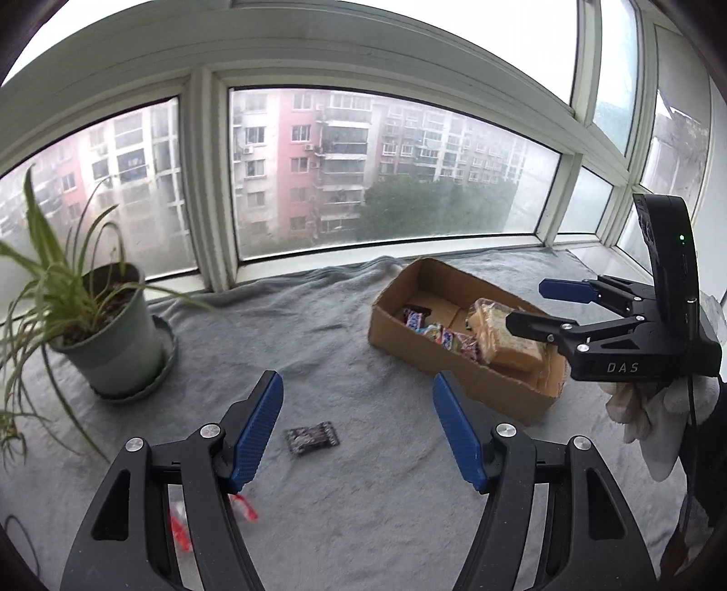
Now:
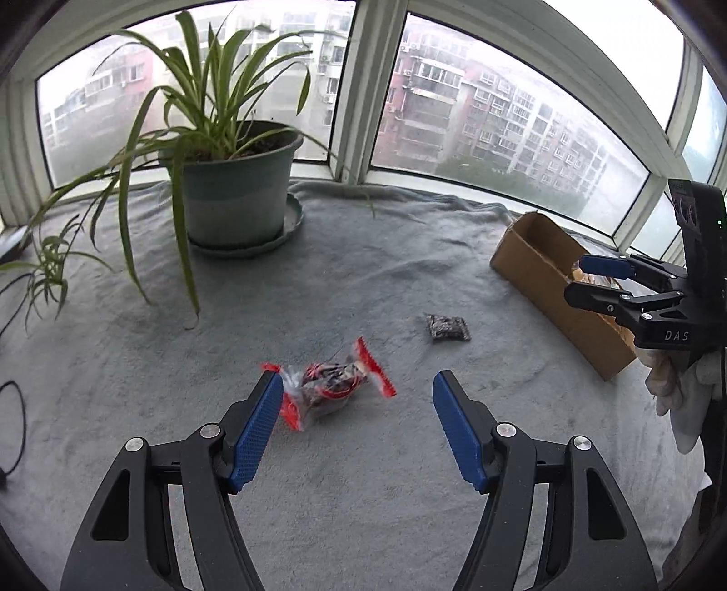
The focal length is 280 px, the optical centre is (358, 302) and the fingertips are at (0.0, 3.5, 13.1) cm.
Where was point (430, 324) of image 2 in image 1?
[291, 441]
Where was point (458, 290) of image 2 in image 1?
[327, 389]
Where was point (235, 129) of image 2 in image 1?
[87, 294]
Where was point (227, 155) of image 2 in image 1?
[91, 317]
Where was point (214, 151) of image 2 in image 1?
[78, 323]
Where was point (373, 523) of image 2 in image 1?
out of view
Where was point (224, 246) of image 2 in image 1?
[119, 393]
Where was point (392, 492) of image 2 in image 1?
[279, 588]
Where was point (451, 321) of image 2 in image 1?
[315, 430]
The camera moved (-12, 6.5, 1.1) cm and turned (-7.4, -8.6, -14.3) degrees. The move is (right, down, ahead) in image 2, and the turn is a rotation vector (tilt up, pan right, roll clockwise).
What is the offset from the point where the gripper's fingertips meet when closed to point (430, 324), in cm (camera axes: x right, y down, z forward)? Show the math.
Match in image 1: (291, 441)
Lens distortion: too large to triangulate
Depth ≈ 25.1 cm
Right of the camera = (x - centre x) · depth / focal length = (430 - 358) · 25.1 / 280 = 6.5 cm
Down from the camera = (y - centre y) · depth / focal length = (324 - 302) · 25.1 / 280 = 2.0 cm
From the fingertips = (right, down, depth) - fingertips = (6.5, 2.0, 25.1) - (0.0, 3.5, 13.1) = (6.5, -1.5, 12.0) cm
Would closing now pinch that exact spot? no
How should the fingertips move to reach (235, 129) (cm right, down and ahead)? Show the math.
Match in image 1: (87, 294)
Lens distortion: too large to triangulate
Depth ≈ 20.6 cm
Right of the camera ≈ -11.5 cm
Down from the camera ≈ -16.2 cm
From the fingertips = (right, down, depth) - fingertips = (-11.5, -16.2, 20.6) - (0.0, 3.5, 13.1) = (-11.5, -19.7, 7.5) cm
Would closing now pinch that exact spot? no
